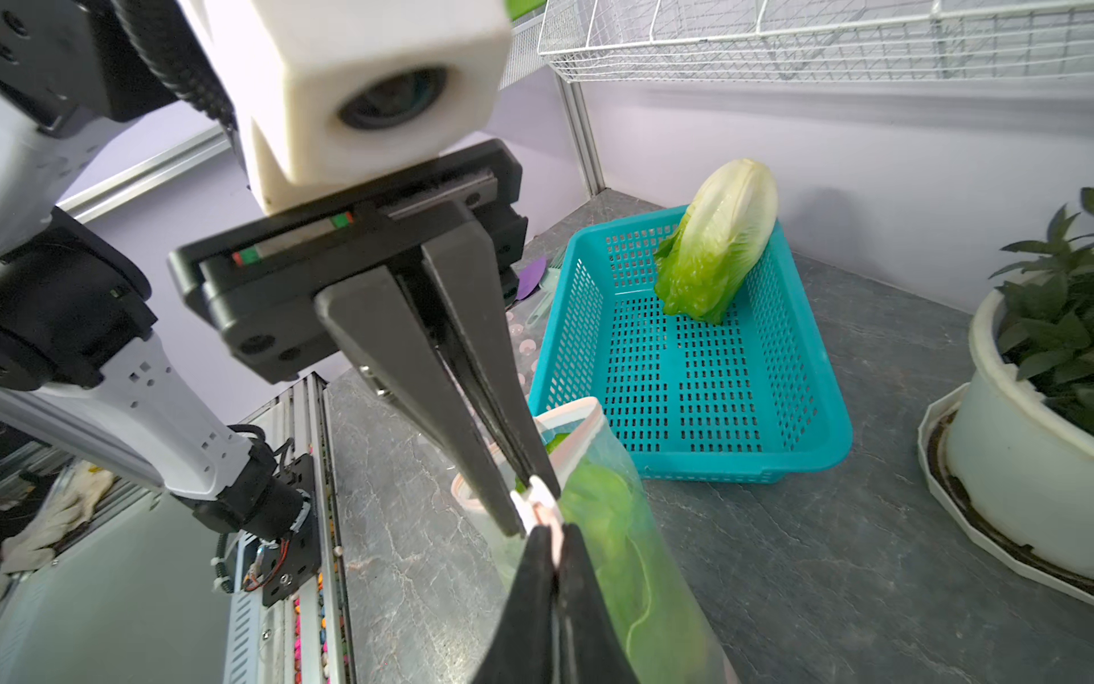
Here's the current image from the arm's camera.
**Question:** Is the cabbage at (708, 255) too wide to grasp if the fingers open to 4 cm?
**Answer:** yes

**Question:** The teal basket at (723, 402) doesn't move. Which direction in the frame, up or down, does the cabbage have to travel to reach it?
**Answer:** down

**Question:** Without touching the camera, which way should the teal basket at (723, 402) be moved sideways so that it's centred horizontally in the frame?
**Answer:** left

